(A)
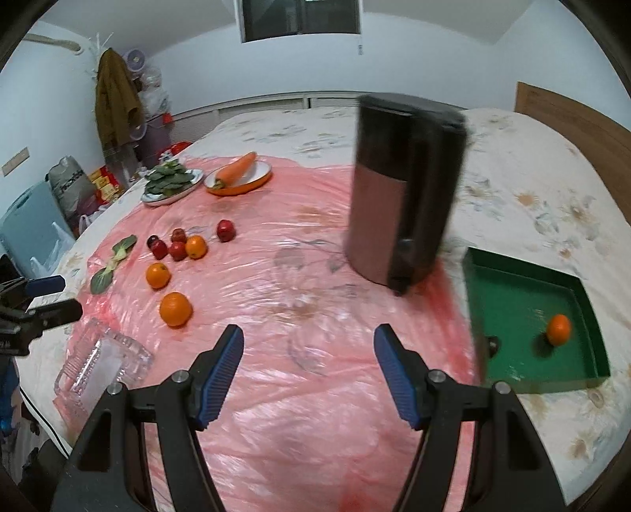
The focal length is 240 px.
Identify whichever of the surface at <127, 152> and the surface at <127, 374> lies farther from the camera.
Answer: The surface at <127, 152> is more distant.
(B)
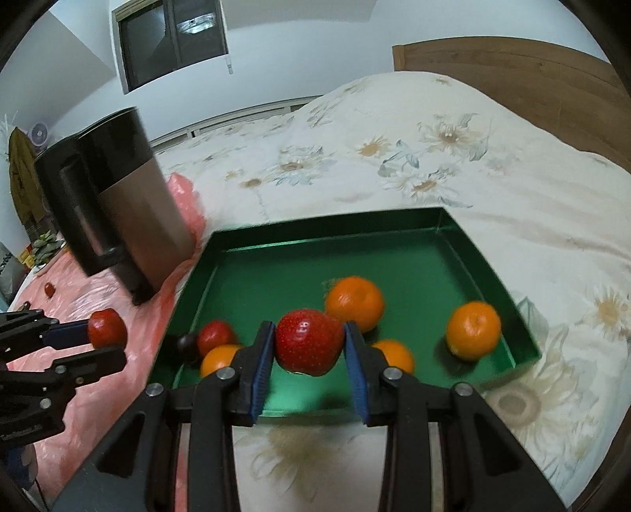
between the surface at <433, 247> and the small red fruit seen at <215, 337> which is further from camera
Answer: My answer is the surface at <433, 247>.
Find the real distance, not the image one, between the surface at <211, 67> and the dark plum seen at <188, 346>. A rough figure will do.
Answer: Around 2039 millimetres.
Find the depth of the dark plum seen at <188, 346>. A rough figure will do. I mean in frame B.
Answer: The dark plum seen at <188, 346> sits about 174 millimetres away.
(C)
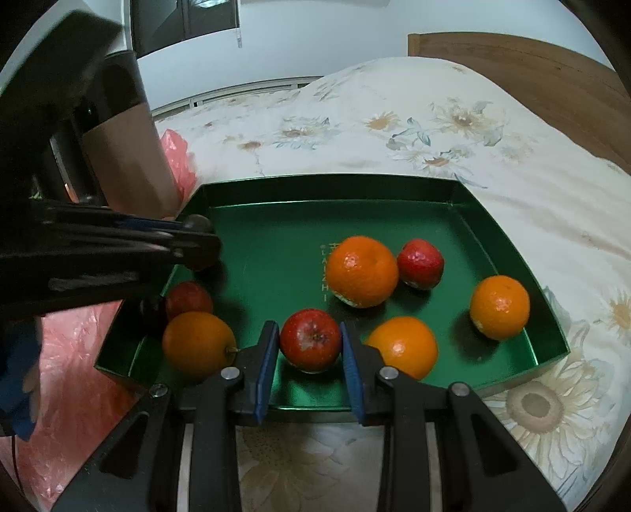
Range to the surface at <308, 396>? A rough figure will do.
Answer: Roughly 117 millimetres.
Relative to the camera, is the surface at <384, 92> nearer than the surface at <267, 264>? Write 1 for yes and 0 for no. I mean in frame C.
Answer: 0
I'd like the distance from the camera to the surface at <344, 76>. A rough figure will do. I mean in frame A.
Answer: Roughly 1448 millimetres.
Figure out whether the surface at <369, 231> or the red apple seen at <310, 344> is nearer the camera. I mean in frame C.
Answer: The red apple seen at <310, 344> is the nearer one.
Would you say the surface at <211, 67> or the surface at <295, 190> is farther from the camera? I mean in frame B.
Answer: The surface at <211, 67>, it's more distant.
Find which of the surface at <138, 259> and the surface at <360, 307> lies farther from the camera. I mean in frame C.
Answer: The surface at <360, 307>, by depth.
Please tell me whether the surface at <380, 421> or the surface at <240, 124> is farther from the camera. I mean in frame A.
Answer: The more distant is the surface at <240, 124>.
